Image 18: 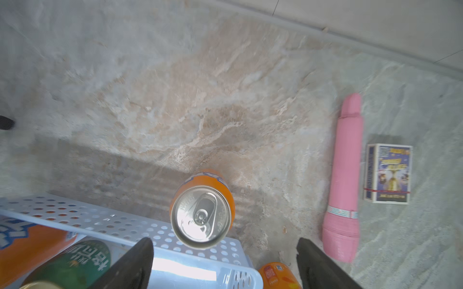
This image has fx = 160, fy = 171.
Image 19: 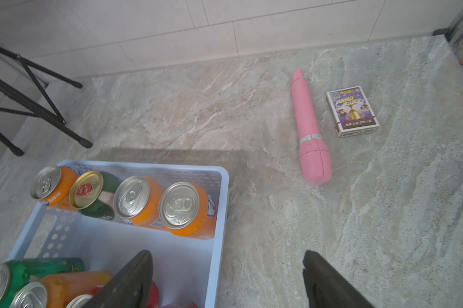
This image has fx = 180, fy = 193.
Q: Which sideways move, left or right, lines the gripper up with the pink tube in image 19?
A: right
